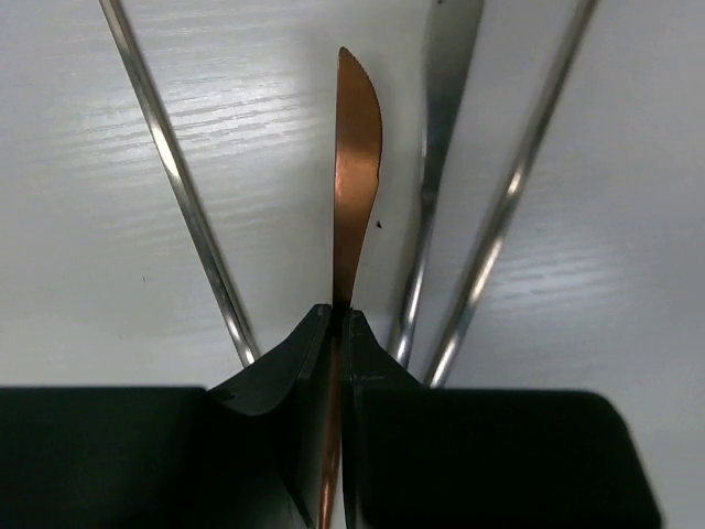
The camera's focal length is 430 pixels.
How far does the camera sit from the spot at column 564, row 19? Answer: 12.7 centimetres.
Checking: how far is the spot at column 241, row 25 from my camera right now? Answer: 12.6 centimetres.
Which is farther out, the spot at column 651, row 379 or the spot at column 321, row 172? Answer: The spot at column 651, row 379.
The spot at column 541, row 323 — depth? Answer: 16.4 centimetres.
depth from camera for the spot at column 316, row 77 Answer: 13.1 centimetres.
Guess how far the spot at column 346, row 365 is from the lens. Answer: 9.3 centimetres.
